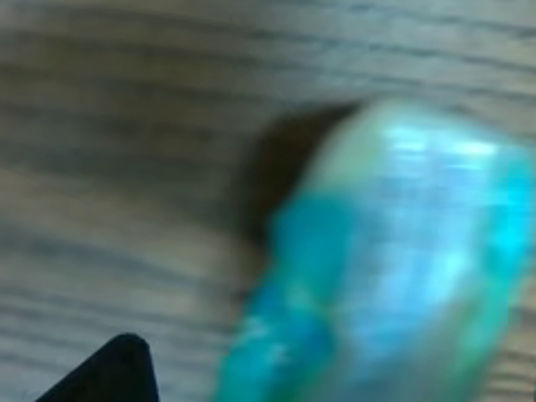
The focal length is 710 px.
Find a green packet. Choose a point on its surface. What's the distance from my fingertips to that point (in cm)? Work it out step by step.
Where the fingertips would meet: pixel (360, 378), depth ≈ 9.5 cm
Green packet: pixel (404, 227), depth ≈ 12.7 cm
Ahead = object depth − fingertip depth = 12.7 − 9.5 = 3.2 cm
Right of the fingertips ≈ 0.8 cm
Down from the fingertips ≈ -1.5 cm
Straight-line distance = √(ahead² + right² + down²) = √(3.2² + 0.8² + (-1.5)²) = 3.6 cm
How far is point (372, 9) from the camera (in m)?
0.139
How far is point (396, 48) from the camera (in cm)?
14.1
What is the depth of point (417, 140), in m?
0.132
